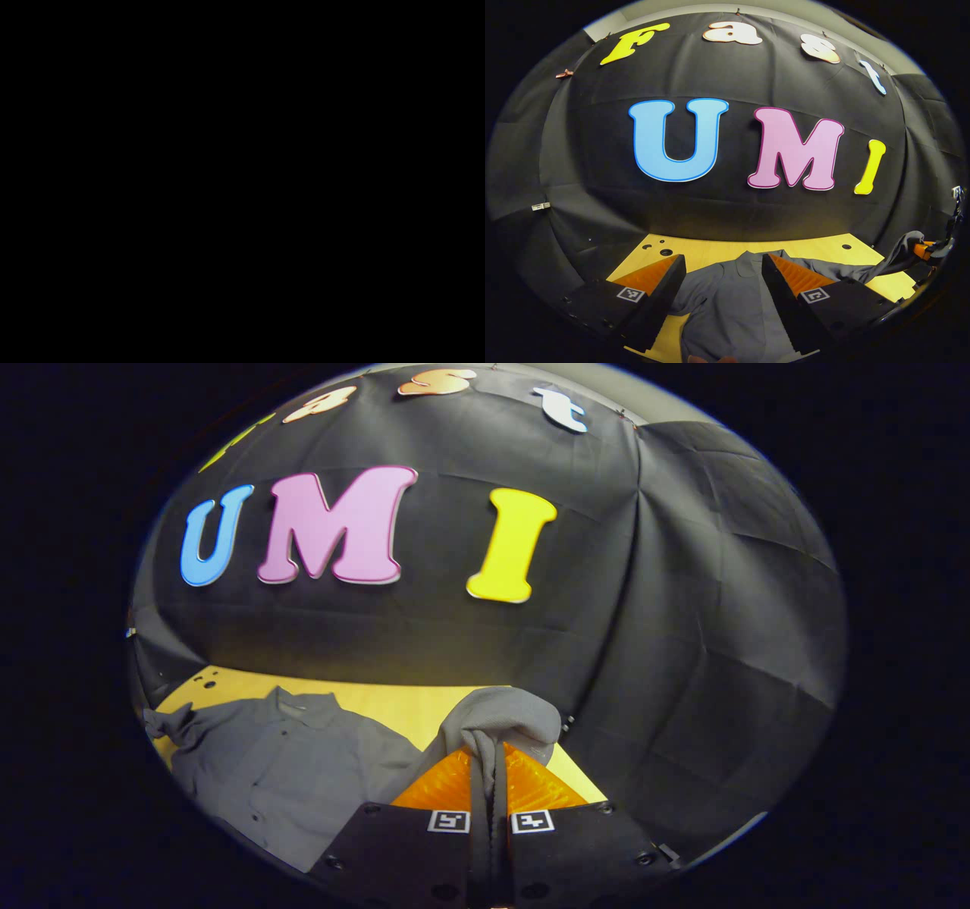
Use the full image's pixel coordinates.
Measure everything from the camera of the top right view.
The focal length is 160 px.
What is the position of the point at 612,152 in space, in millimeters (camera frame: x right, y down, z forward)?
(-432, -128, 490)

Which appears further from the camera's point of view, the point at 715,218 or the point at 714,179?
the point at 715,218

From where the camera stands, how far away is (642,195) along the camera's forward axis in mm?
568

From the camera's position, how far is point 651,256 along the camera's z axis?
538mm

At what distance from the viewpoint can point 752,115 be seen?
47.8 cm

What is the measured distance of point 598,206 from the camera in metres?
0.56

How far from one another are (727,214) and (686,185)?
205 millimetres

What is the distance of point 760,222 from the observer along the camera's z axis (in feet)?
2.05

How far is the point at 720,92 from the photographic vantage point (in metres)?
0.46

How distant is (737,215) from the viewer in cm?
61.1

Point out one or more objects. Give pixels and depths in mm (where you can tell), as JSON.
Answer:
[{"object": "black cloth wall", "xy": [725, 201], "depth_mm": 585}, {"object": "wooden table", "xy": [806, 247], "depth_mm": 612}, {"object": "grey button-up shirt", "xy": [725, 307]}]

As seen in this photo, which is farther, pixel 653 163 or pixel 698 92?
pixel 653 163

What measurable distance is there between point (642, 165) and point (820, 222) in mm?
769

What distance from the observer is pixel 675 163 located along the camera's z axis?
0.52 metres

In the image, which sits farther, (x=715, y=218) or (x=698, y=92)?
(x=715, y=218)

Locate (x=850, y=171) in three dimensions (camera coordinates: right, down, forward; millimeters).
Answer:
(501, -49, 522)

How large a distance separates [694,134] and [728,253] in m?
0.53

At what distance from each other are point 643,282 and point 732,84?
22.89 inches
